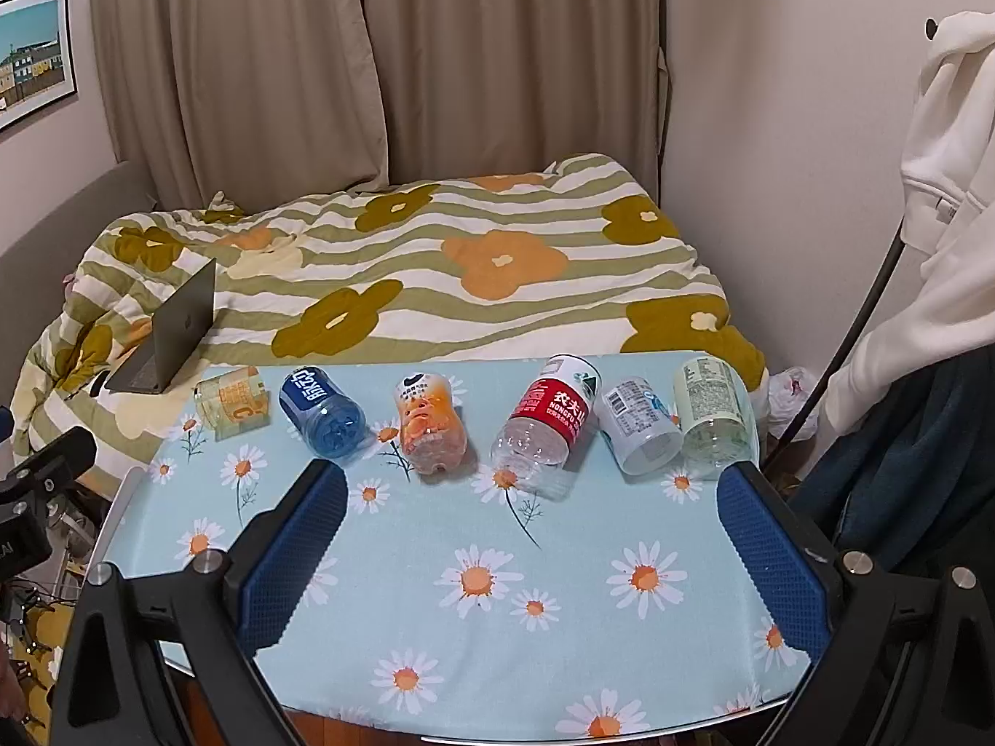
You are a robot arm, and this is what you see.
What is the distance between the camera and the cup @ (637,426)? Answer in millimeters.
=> The camera is 371 mm from the cup @ (637,426).
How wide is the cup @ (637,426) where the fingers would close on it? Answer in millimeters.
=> Close to 58 mm.
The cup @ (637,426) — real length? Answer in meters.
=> Probably 0.086 m.
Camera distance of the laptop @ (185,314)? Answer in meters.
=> It's about 0.795 m away.
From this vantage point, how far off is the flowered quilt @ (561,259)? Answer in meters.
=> 1.026 m, roughly.
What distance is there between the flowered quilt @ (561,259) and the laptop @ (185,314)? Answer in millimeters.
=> Around 895 mm.
